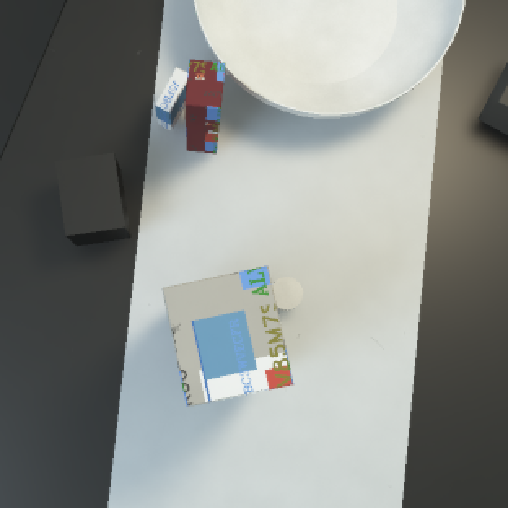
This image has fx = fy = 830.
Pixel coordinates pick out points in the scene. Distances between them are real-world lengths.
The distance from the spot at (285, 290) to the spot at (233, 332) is 17.6 cm.
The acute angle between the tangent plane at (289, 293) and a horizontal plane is 0 deg.
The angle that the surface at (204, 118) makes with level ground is 90 deg.
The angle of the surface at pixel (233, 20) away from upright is 61 deg.
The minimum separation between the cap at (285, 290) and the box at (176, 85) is 14.4 cm.
